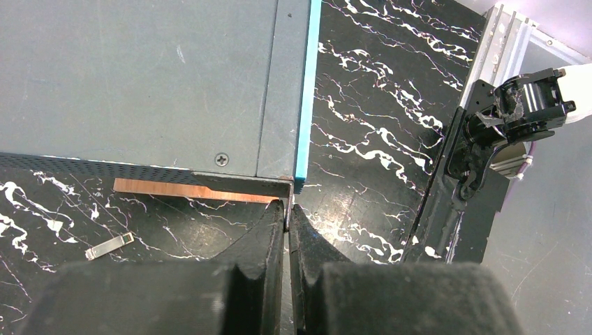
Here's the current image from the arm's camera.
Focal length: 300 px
distance from camera to pixel (93, 107) (cm)	12.0
pixel (181, 202) z-depth (cm)	41.8
farther-by pixel (456, 208) vs pixel (255, 47) (cm)	35.5
3D distance between pixel (305, 82) and pixel (93, 107) (cm)	8.7
